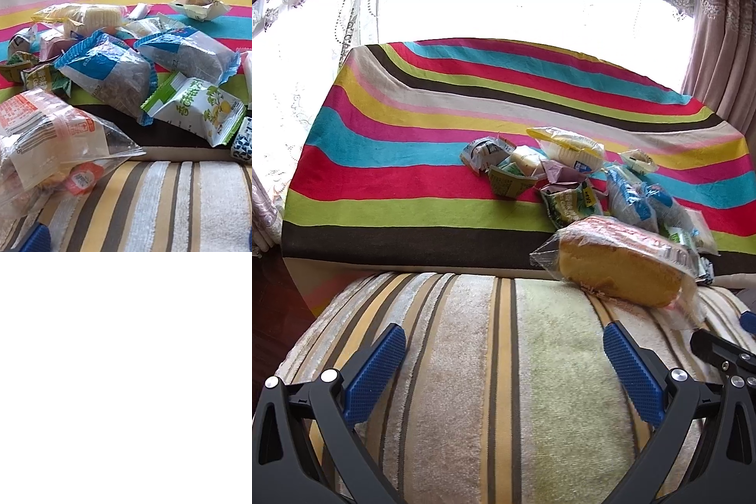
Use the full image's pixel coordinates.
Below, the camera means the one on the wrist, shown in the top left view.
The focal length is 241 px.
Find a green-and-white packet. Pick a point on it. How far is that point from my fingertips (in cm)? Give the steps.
Where the fingertips would meet: pixel (152, 223), depth ≈ 12.9 cm
Green-and-white packet: pixel (197, 107), depth ≈ 16.5 cm
Forward = object depth − fingertip depth = 16.5 − 12.9 = 3.6 cm
Right of the fingertips ≈ 3.2 cm
Down from the fingertips ≈ -7.2 cm
Total distance = √(forward² + right² + down²) = √(3.6² + 3.2² + (-7.2)²) = 8.7 cm
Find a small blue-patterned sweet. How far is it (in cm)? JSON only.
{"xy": [249, 138], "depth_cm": 16.8}
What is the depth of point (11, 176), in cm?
10.7
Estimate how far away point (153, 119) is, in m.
0.192
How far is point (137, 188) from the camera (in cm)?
13.6
